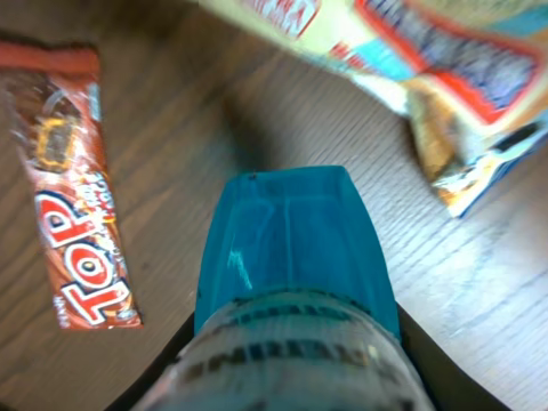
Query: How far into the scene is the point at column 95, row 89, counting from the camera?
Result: 20.1 cm.
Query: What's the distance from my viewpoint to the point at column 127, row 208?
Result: 23.1 cm.
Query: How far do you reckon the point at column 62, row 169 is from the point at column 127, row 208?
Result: 4.4 cm.
